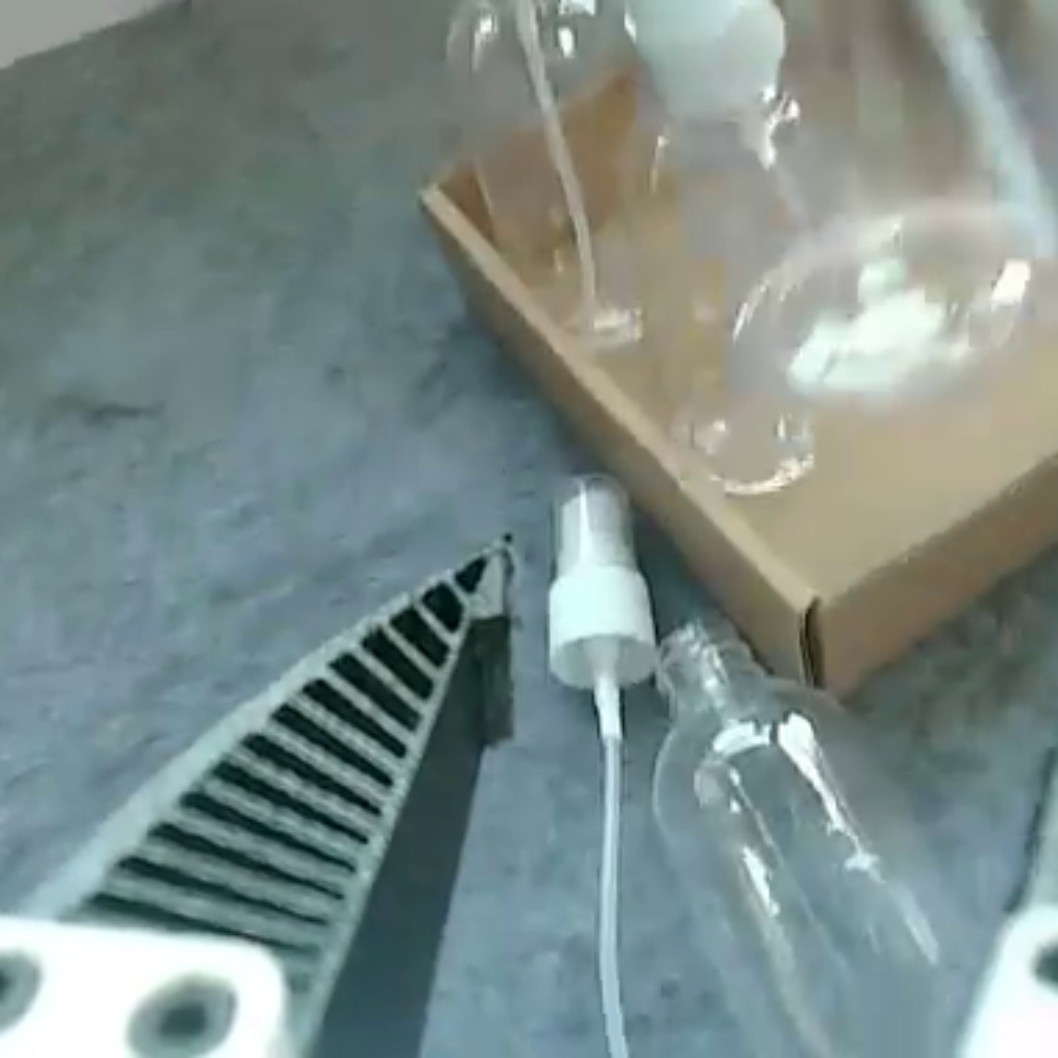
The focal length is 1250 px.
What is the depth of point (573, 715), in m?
0.266
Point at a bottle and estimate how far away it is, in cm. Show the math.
Position in the image: (809, 878)
Endpoints: (683, 899), (898, 801)
Size in pixels = sqrt((898 - 683)^2 + (899 - 801)^2) = 236 px
Physical size ≈ 4.5 cm
Depth = focal length * physical size / size in pixels = 1250 * 4.5 / 236 = 23.8 cm
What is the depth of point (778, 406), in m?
0.302
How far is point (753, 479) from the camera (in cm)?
29.1
